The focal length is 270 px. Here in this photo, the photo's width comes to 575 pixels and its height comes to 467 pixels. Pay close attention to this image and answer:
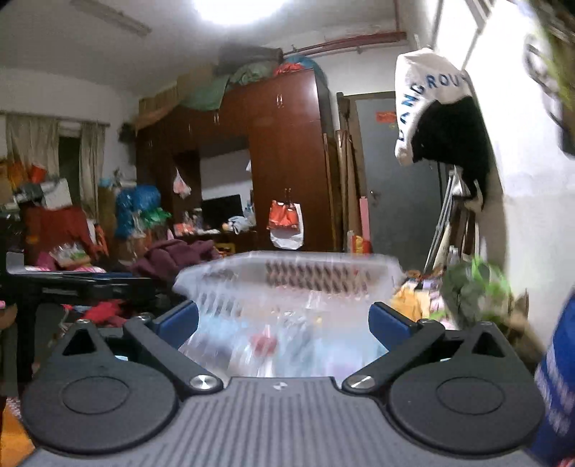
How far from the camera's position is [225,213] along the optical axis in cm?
310.8

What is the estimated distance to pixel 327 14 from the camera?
84.59 inches

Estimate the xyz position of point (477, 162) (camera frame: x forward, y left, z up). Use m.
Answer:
(0.923, -0.846, 0.341)

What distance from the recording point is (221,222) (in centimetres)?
311.9

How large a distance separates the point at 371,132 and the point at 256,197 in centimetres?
133.2

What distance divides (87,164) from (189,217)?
5.852 ft

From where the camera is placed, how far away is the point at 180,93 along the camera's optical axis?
9.373 ft

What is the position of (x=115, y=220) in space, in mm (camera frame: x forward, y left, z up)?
(3043, 2248, 270)

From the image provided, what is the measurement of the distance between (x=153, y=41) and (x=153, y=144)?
4.633ft

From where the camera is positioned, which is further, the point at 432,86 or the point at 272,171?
the point at 272,171

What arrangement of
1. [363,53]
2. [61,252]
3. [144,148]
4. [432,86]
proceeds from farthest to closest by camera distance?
[144,148], [363,53], [61,252], [432,86]

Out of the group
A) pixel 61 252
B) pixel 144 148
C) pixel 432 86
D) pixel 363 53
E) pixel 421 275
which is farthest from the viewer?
pixel 144 148

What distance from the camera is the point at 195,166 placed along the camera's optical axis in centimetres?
341.1

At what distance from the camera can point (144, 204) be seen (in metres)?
2.905

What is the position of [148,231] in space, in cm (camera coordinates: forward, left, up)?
(287.9, 161.4, 10.4)

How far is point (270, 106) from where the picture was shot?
244.5 cm

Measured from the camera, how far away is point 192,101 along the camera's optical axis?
2.752 metres

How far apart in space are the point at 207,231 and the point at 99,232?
1607 millimetres

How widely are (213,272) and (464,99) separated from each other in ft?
4.352

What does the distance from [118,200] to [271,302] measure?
3.533 m

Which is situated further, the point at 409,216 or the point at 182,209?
the point at 182,209

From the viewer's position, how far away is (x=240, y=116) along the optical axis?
2.583 meters
